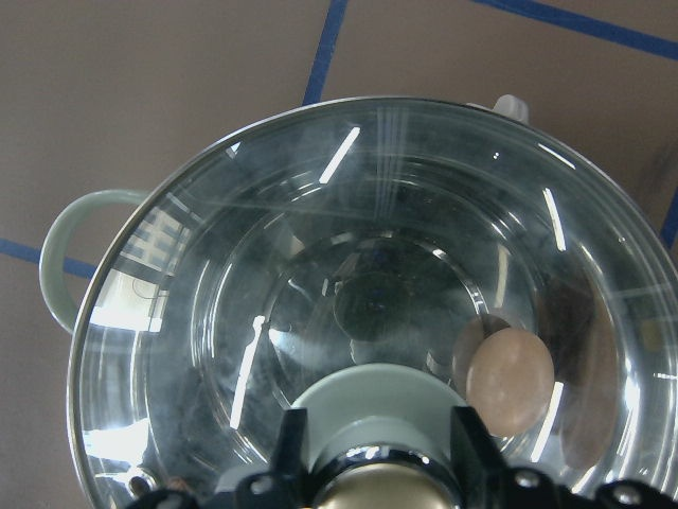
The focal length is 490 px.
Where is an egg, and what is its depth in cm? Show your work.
Location: (510, 381)
Opposite edges: (483, 342), (539, 418)
Apparent size = √((539 − 483)² + (418 − 342)²) = 94 px
Actual size ≈ 4.4 cm
Depth = focal length × actual size ÷ apparent size = 490 × 4.4 ÷ 94 = 22.9 cm
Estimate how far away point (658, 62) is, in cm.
30.0
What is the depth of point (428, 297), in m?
0.25
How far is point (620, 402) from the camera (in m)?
0.20
